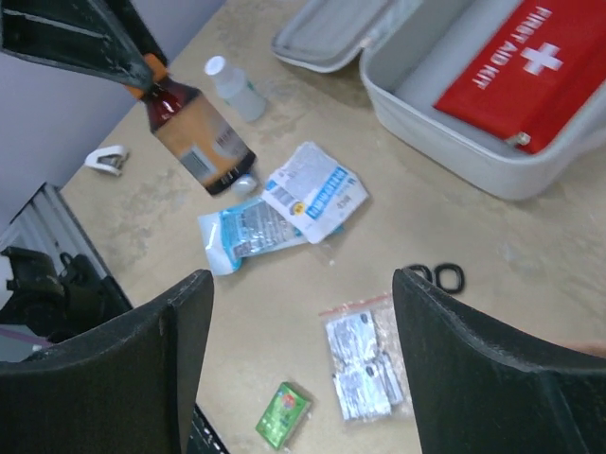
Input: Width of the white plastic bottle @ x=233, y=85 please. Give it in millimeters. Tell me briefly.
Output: Roughly 42 millimetres.
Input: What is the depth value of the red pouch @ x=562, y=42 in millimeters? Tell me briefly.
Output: 421 millimetres or so.
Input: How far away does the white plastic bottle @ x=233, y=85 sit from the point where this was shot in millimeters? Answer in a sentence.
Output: That's 528 millimetres.
